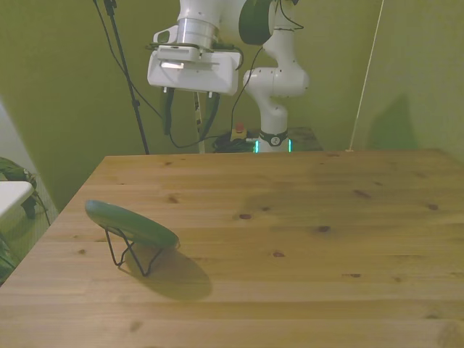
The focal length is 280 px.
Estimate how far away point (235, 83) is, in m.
0.554
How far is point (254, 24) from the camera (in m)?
0.573
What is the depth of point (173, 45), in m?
0.569
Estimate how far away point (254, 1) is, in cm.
56.4
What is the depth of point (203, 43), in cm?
53.9
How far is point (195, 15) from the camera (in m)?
0.526
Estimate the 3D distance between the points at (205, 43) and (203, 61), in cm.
3.4
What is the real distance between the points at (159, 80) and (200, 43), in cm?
12.0
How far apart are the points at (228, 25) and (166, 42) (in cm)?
13.8
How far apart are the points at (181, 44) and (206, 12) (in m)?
0.075
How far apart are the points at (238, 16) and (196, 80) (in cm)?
16.3
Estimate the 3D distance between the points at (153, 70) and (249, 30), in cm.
21.9
